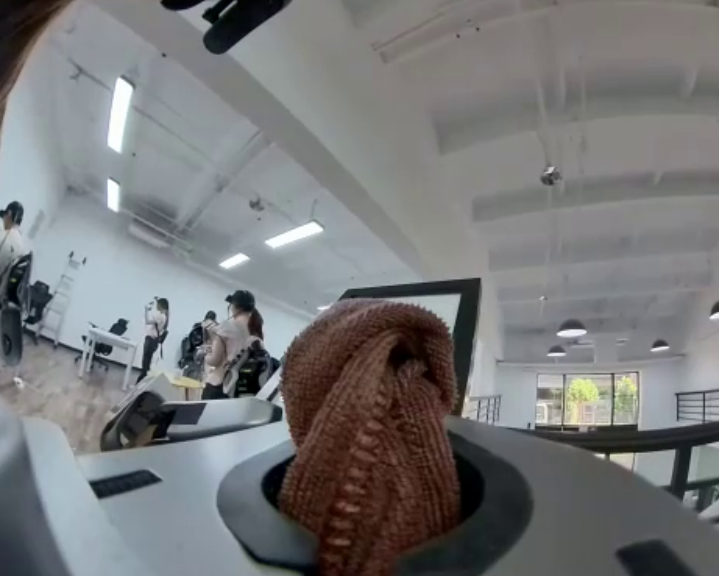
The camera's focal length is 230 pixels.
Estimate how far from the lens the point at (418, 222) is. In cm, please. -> 195.0 centimetres
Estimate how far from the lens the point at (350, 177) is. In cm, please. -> 129.2 centimetres
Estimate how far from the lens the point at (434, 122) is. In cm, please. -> 223.0 centimetres
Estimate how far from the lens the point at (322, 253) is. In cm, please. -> 565.1 centimetres
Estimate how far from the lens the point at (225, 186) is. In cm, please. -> 364.4 centimetres
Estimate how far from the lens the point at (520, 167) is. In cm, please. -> 244.8 centimetres
